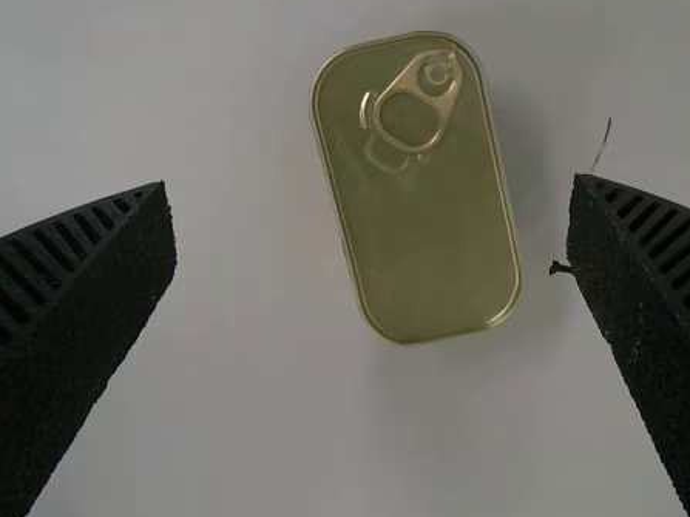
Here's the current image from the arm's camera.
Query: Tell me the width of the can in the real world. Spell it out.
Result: six centimetres
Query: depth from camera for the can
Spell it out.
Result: twenty centimetres
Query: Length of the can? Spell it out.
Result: ten centimetres
